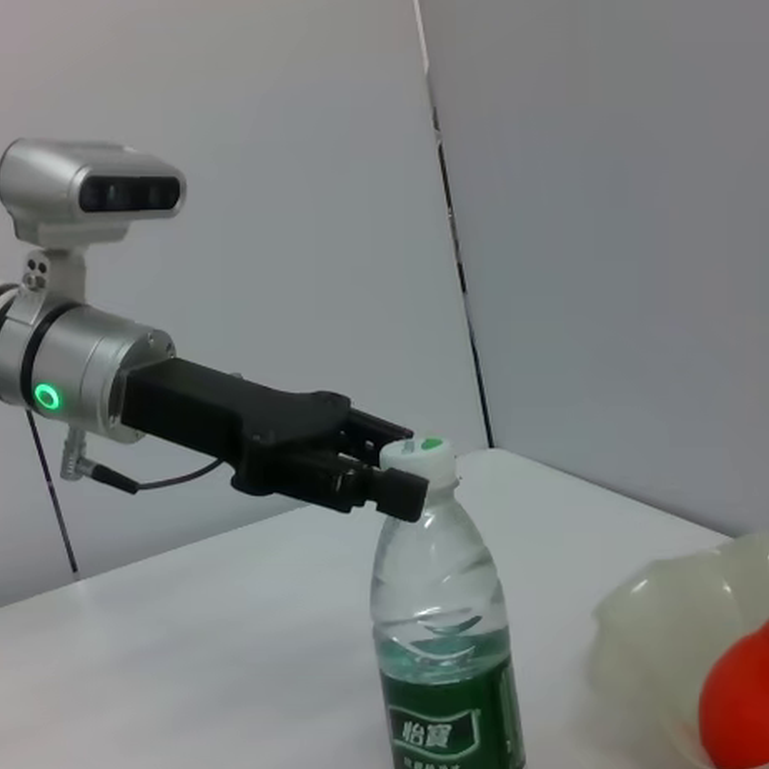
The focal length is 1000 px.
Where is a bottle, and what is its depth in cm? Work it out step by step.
Position in the image: (440, 616)
Edges: (375, 629), (505, 612)
Size in the image = √((505 - 375)² + (629 - 612)²) = 131 px
Physical size ≈ 5.6 cm
Distance = focal length × physical size / size in the image = 1000 × 5.6 / 131 = 42.7 cm
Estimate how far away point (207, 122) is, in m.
0.82
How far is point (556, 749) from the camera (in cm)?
50.0
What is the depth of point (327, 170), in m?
0.86
